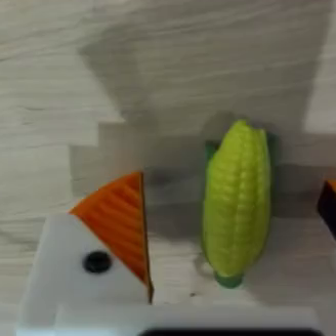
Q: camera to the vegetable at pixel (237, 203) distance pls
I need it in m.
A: It's 0.177m away.
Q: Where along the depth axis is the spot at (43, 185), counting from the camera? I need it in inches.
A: I'd estimate 8.2in.
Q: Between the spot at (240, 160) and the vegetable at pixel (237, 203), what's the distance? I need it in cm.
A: ~2.1cm
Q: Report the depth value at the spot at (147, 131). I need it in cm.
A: About 19.0cm from the camera.
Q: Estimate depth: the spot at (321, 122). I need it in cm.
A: Close to 18.7cm.
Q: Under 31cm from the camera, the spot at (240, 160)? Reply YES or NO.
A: YES.
